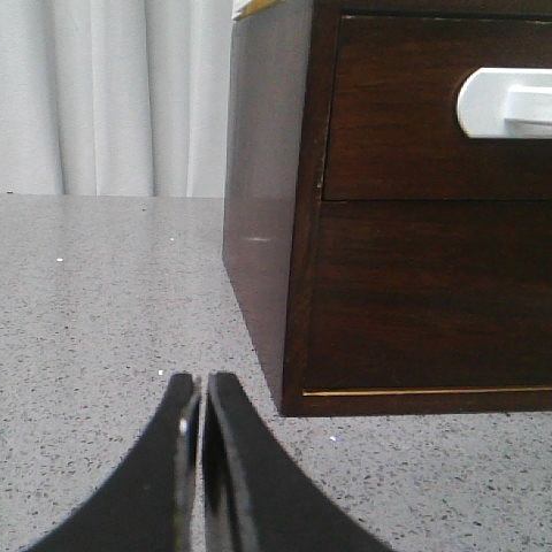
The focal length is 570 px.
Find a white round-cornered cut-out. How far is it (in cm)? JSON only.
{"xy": [515, 102], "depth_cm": 24.7}
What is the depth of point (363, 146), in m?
0.258
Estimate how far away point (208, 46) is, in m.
0.709
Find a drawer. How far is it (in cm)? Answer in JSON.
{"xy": [404, 109], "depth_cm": 25.4}
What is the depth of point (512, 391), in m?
0.306
